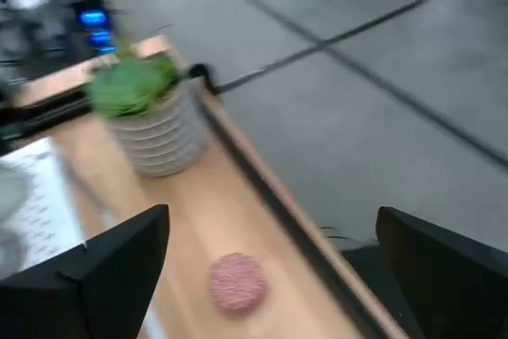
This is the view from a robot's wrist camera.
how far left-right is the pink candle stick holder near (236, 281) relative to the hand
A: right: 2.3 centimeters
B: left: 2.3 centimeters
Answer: B
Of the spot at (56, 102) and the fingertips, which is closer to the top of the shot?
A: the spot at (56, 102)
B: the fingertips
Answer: A
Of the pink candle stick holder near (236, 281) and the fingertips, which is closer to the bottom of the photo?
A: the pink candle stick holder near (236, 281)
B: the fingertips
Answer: A
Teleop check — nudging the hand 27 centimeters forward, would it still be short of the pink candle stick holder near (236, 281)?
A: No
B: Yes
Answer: A
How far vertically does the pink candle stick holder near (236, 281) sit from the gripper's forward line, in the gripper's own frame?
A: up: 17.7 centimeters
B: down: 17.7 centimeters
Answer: B
